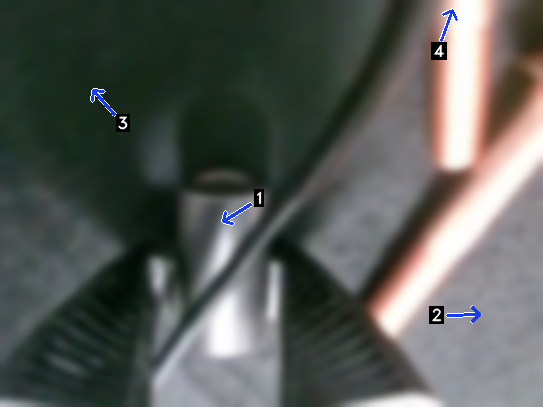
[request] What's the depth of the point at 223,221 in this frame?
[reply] Seen from the camera, the point at 223,221 lies at a depth of 10.6 cm.
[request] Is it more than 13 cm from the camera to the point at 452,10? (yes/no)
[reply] No
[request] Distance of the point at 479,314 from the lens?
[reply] The point at 479,314 sits 13.0 cm from the camera.
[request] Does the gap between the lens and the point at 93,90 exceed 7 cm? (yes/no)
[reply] Yes
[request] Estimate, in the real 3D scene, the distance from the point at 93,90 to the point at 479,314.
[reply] The real-world distance between the point at 93,90 and the point at 479,314 is approximately 9.8 cm.
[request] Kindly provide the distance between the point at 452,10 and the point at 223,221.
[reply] Measured in 3D, the distance from the point at 452,10 to the point at 223,221 is 5.7 cm.
